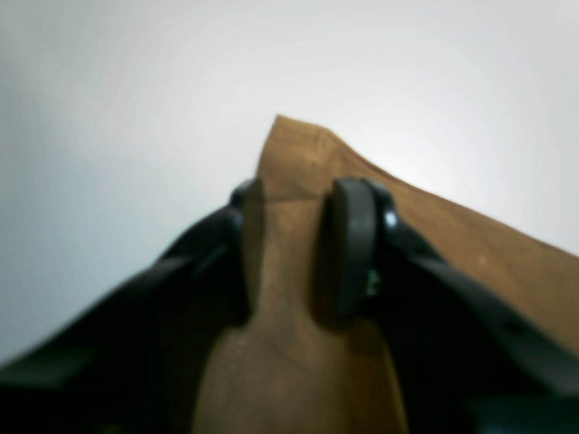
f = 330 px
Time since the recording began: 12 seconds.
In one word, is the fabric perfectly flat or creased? Creased
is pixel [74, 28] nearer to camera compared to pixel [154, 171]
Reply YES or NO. NO
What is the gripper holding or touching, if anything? The gripper's dark fingers are at a piece of brown fabric.
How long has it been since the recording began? 12 seconds
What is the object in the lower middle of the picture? It is a piece of brown cloth.
